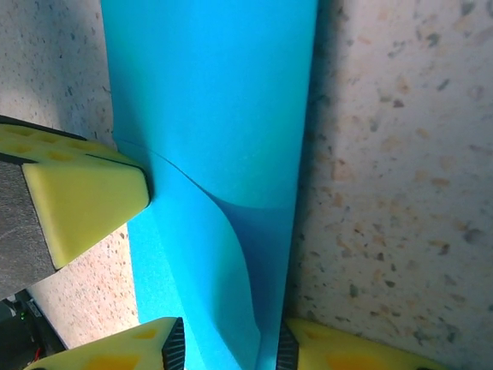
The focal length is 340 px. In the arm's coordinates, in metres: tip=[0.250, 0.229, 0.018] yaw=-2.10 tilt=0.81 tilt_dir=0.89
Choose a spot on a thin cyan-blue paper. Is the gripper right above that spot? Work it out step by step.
Thin cyan-blue paper: pixel (209, 76)
Where the gripper would land: (254, 317)
Gap right in the picture ≈ -0.017 m
Gap up in the picture ≈ 0.068 m
Picture right, in the arm's axes = (cos(yaw), sin(yaw)) = (cos(-2.10), sin(-2.10)) = (-0.505, -0.863)
Picture up, in the arm's axes = (-sin(yaw), cos(yaw)) = (0.863, -0.505)
Move = gap right × picture right + gap up × picture up = -0.017 × (-0.505, -0.863) + 0.068 × (0.863, -0.505) = (0.067, -0.020) m
Target = tip + move = (0.250, 0.229) + (0.067, -0.020) = (0.317, 0.209) m
Length of the move = √(0.067² + (-0.020)²) = 0.070 m
Lined up (within 0.02 m)? 0.070 ≥ 0.02, so no
